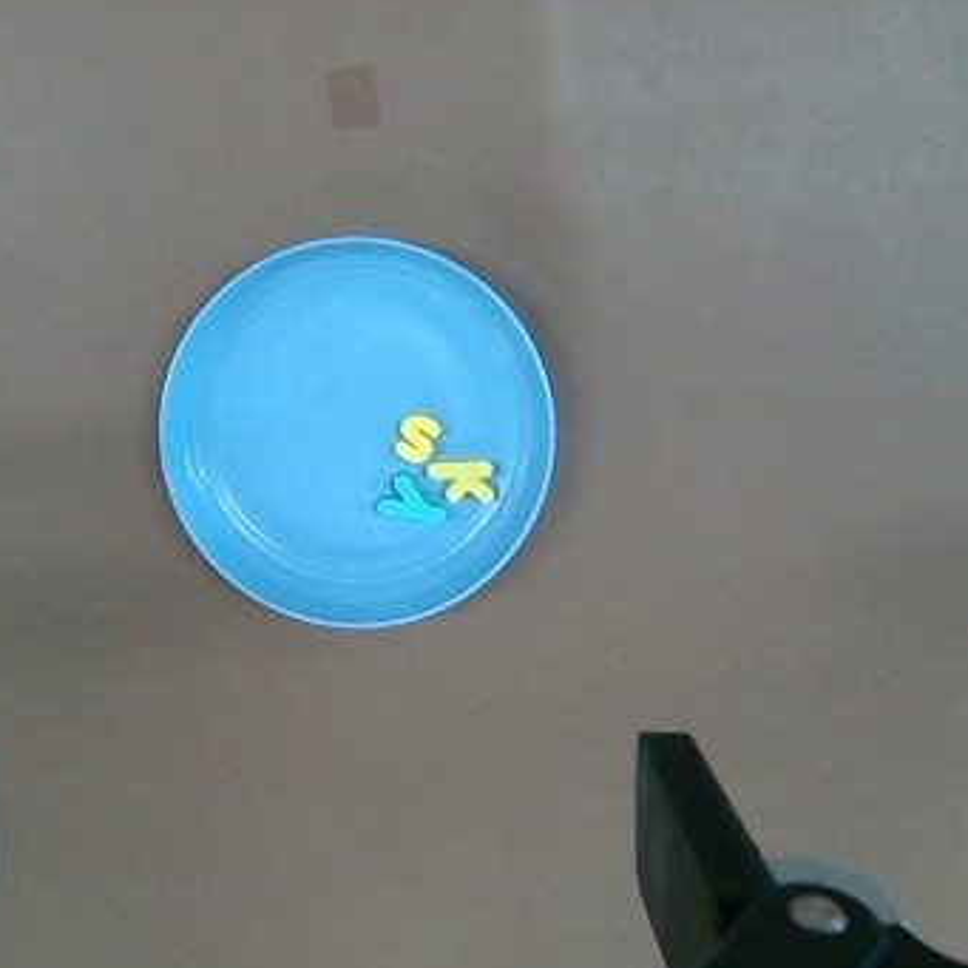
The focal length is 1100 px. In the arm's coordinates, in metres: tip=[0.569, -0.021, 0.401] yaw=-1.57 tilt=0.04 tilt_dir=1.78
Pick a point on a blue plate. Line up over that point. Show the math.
Blue plate: pixel (279, 441)
Where the gripper would land: (400, 387)
Error right in the picture ≈ -0.062 m
Error up in the picture ≈ -0.027 m
Picture right, in the arm's axes = (cos(yaw), sin(yaw)) = (cos(-1.57), sin(-1.57)) = (0.001, -1.000)
Picture up, in the arm's axes = (-sin(yaw), cos(yaw)) = (1.000, 0.001)
Move = error right × picture right + error up × picture up = -0.062 × (0.001, -1.000) + (-0.027) × (1.000, 0.001) = (-0.027, 0.062) m
Target = tip + move = (0.569, -0.021) + (-0.027, 0.062) = (0.542, 0.041) m
Length of the move = √((-0.027)² + 0.062²) = 0.068 m
Lined up to begin with (within 0.02 m)? 0.068 ≥ 0.02, so no
